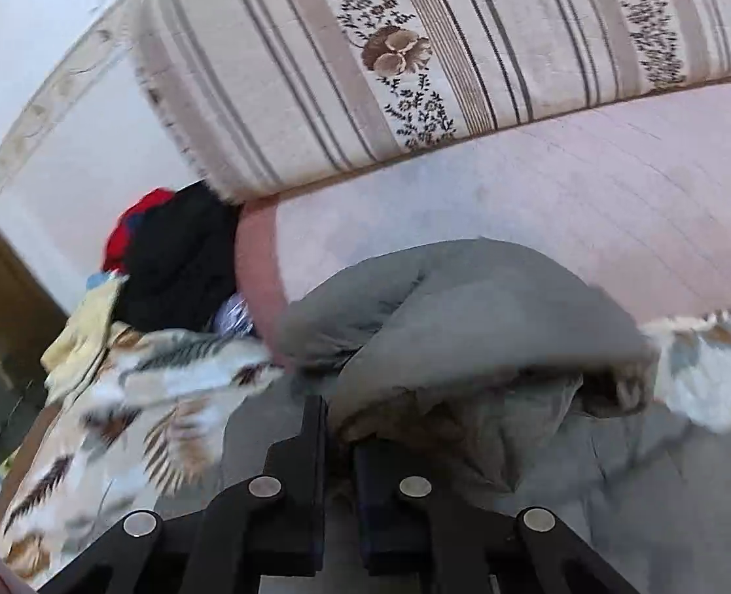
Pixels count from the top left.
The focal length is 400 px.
| distance from camera to the pink bolster at (632,218) | 30.6 centimeters. |
| distance from camera to the surface at (273,286) | 45.6 centimeters. |
| distance from camera to the surface at (593,154) | 31.8 centimeters. |
| distance from camera to the surface at (16,404) | 78.6 centimeters. |
| distance from camera to the surface at (86,152) | 68.1 centimeters. |
